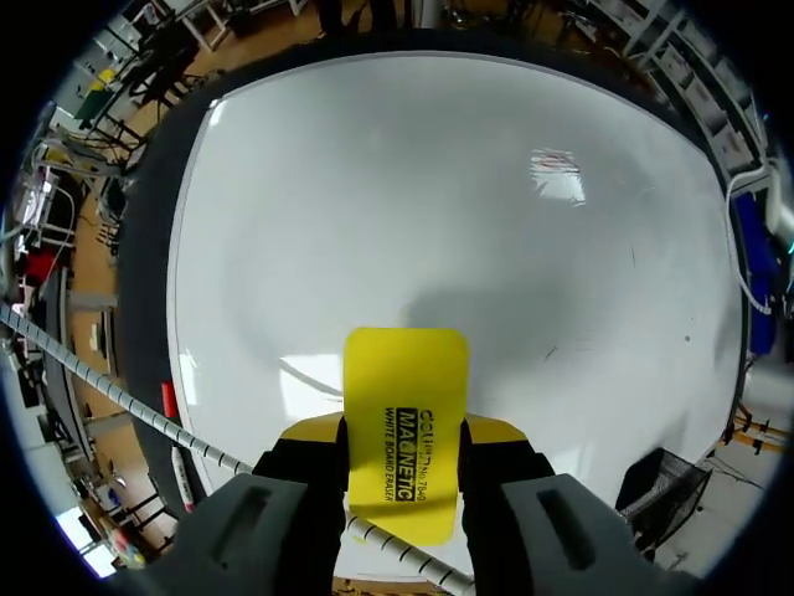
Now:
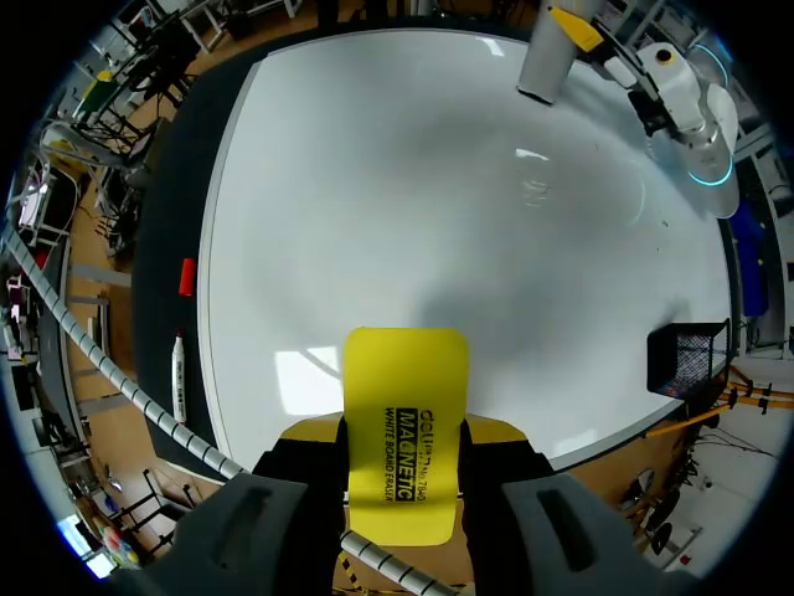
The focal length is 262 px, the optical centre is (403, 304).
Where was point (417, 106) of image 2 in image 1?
[392, 212]
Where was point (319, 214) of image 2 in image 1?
[275, 382]
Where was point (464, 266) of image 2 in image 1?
hidden
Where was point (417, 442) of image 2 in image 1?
moved
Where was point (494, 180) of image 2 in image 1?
[485, 346]
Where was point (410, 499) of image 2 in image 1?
moved
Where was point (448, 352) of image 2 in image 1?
moved
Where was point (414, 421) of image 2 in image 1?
moved
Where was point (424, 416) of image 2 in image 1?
moved
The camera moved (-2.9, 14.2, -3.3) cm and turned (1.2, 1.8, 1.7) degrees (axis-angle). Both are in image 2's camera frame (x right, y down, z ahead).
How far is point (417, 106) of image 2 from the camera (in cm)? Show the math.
Same point in image 1: (392, 212)
Lens distortion: too large to triangulate
Estimated depth: about 21.2 cm
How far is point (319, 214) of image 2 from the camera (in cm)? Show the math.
Same point in image 1: (275, 382)
Lens distortion: too large to triangulate
Estimated depth: about 20.5 cm
